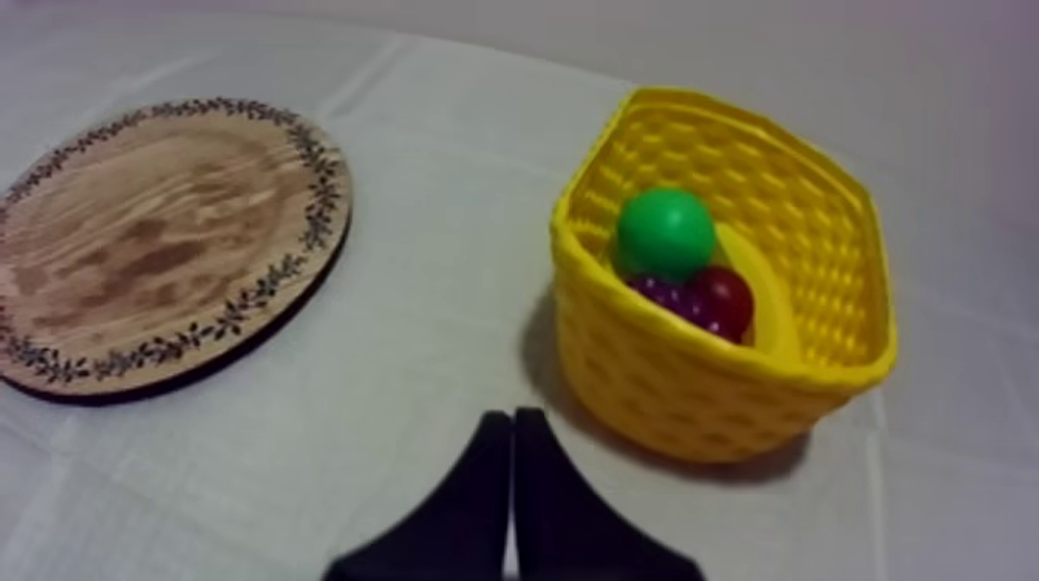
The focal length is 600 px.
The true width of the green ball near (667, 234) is 2 inches.
